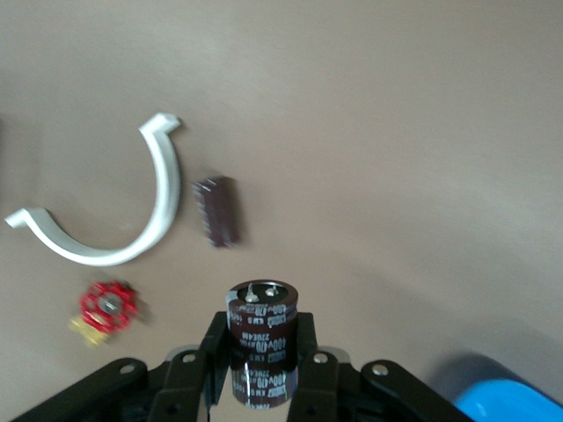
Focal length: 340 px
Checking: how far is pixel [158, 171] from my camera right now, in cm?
It's roughly 29.7 cm from the lens.
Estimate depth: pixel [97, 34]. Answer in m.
Its depth is about 0.305 m.
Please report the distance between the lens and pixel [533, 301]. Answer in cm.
Pixel [533, 301] sits about 29.7 cm away.
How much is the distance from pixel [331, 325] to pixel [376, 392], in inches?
My estimate is 9.2 in.
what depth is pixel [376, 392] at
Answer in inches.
The depth is 4.0 in.
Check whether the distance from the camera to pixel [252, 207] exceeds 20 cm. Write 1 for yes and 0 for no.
1
